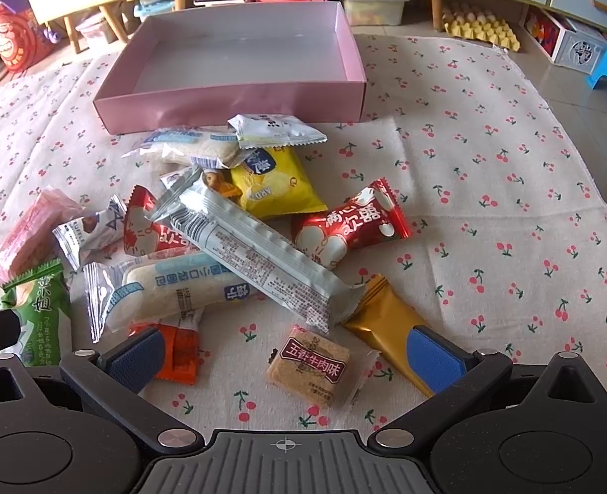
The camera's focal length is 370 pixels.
Operator: How far into the scene is point x=7, y=78, counting from the camera in inches?
Robot: 42.5 inches
Operator: What depth would a depth sensor at the camera report for point x=146, y=65 in inches?
Robot: 15.4 inches
Operator: For point x=259, y=318 and point x=20, y=201, which is farther from the camera?
Robot: point x=20, y=201
Operator: Is it more than 60 inches from the camera to point x=454, y=1? Yes or no?
Robot: no
Operator: Please tell me the depth of point x=182, y=66 as seen from the camera. Report lengths in inches.
Robot: 15.2 inches
Operator: Kindly provide the distance between point x=505, y=120 and point x=146, y=65. Report lengths in inches.
Robot: 16.5 inches
